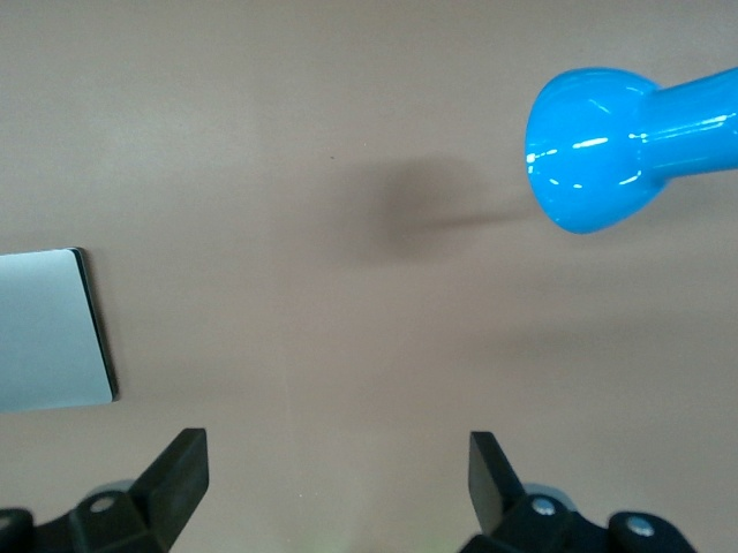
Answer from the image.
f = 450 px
Input: Estimate depth: the point at (467,27).
Output: It's about 505mm away.
Input: Which one is closer to the lens, the point at (84,184) or the point at (418,504), in this image?
Output: Closer: the point at (84,184)
Input: Compute the depth of the point at (155,514) in camera coordinates.
Output: 115mm from the camera.
Input: So how far away from us is the point at (133,497) in this picture?
Output: 114mm.
Input: Depth to the point at (367,204), please.
Output: I'd say 547mm.
Input: Quick one: depth of the point at (639,414)?
Output: That's 597mm.
Input: need distance the point at (133,497) to the point at (639,414)
Output: Looks like 655mm.
Input: The point at (84,184) from the point at (467,27), distance?
Output: Close to 496mm.
